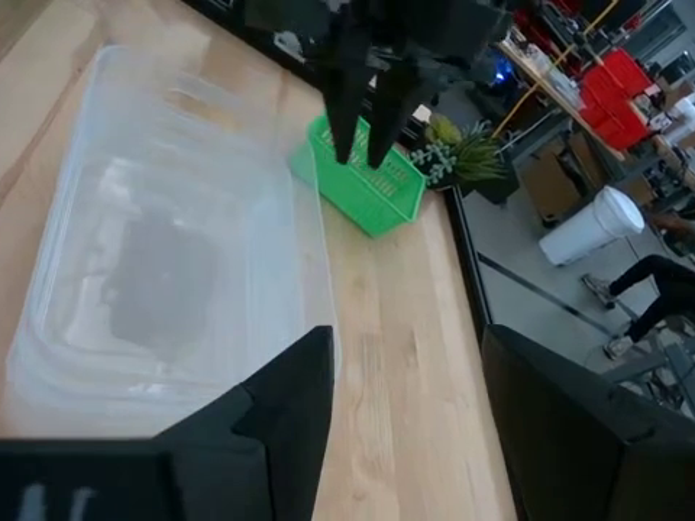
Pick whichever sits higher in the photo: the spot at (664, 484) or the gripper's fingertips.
The gripper's fingertips.
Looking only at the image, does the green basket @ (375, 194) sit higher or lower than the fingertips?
Higher.
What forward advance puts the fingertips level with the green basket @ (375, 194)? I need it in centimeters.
39.8 centimeters.
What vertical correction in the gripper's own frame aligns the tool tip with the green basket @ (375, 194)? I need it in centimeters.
5.3 centimeters down.
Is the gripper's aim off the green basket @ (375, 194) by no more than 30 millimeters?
No.
